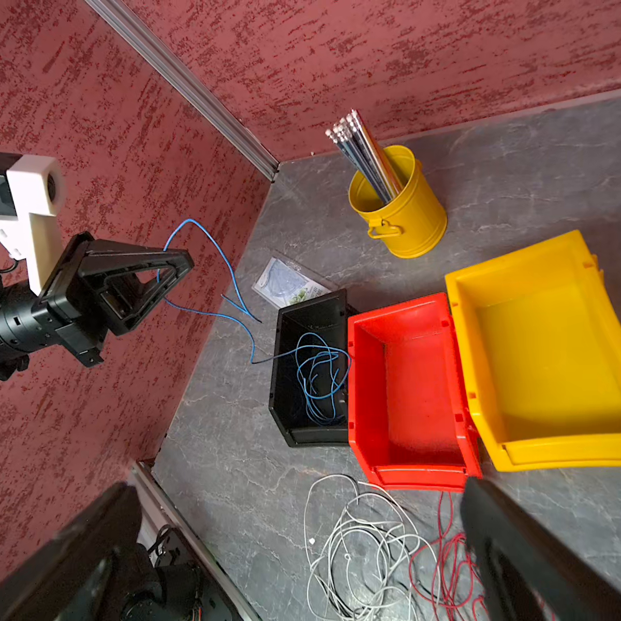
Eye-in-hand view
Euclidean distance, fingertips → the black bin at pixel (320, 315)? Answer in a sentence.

From the end effector fingertips to the black bin at pixel (320, 315) it is 428 mm.

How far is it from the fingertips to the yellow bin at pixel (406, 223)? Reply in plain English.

Straight-line range from the fingertips to the yellow bin at pixel (406, 223): 407 mm.

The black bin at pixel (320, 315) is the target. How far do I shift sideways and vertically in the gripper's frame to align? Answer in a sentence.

It's 34 mm right and 159 mm down in the gripper's frame.

